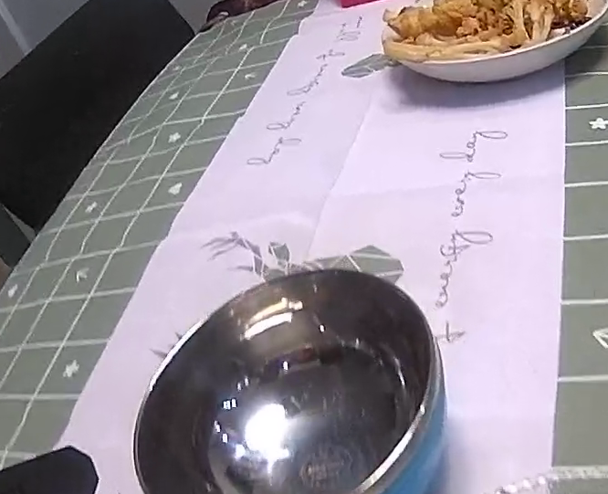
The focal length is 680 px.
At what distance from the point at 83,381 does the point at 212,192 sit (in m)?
0.186

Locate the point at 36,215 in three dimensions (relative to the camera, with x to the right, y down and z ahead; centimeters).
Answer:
(-28.5, -4.3, 69.3)

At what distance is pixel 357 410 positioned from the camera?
0.266 m

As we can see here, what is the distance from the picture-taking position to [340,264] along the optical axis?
0.408 meters

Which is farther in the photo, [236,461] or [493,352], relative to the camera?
[493,352]

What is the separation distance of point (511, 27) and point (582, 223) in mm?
203

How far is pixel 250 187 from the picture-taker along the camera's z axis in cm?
52.6

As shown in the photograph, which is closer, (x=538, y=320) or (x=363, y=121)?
(x=538, y=320)

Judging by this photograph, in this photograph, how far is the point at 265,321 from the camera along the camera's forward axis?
298mm

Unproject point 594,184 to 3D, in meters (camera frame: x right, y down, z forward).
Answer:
(0.167, -0.041, 0.375)

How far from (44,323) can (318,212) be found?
0.232 meters

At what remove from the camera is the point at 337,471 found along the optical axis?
0.255 meters

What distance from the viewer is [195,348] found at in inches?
11.68

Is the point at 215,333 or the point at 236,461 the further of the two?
the point at 215,333

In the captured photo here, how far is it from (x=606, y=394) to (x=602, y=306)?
0.053 meters

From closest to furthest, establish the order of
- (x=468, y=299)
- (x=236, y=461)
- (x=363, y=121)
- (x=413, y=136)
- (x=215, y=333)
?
(x=236, y=461) → (x=215, y=333) → (x=468, y=299) → (x=413, y=136) → (x=363, y=121)

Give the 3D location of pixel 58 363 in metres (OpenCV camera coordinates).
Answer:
(-0.176, 0.076, 0.460)

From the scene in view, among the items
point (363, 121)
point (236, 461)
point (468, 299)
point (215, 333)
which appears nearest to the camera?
point (236, 461)

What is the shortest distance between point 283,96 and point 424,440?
465 mm

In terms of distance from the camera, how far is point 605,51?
1.605ft

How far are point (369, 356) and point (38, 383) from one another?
0.283m

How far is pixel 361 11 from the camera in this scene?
734 mm

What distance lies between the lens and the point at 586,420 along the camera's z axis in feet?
0.866
